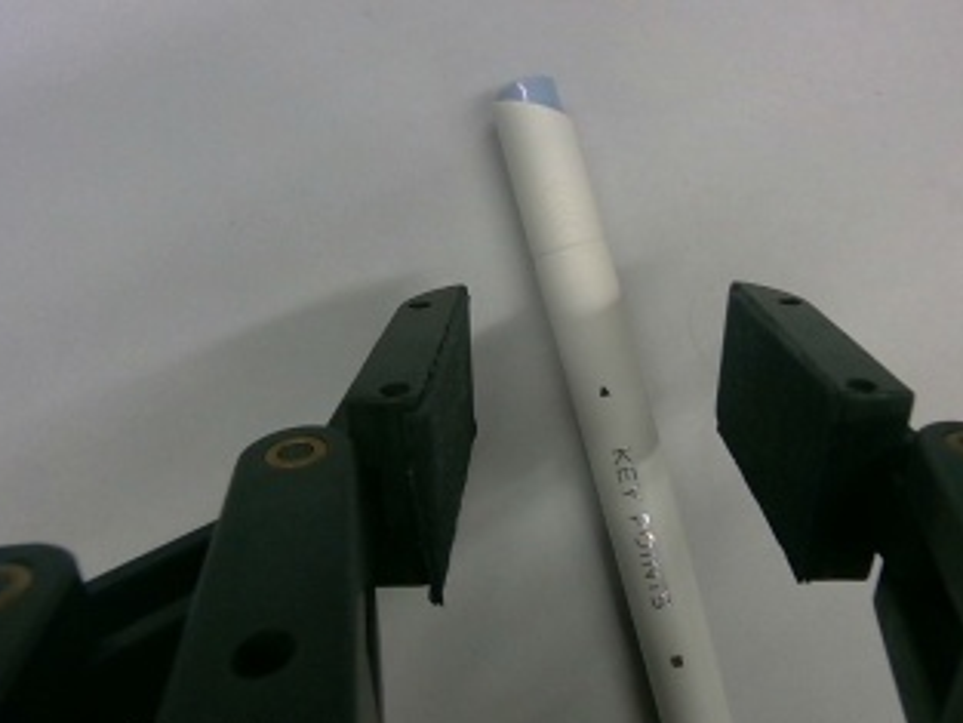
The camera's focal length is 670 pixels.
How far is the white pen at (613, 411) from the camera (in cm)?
11.0
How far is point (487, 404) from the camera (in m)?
0.117
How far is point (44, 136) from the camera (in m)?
0.103
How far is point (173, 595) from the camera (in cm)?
6.2
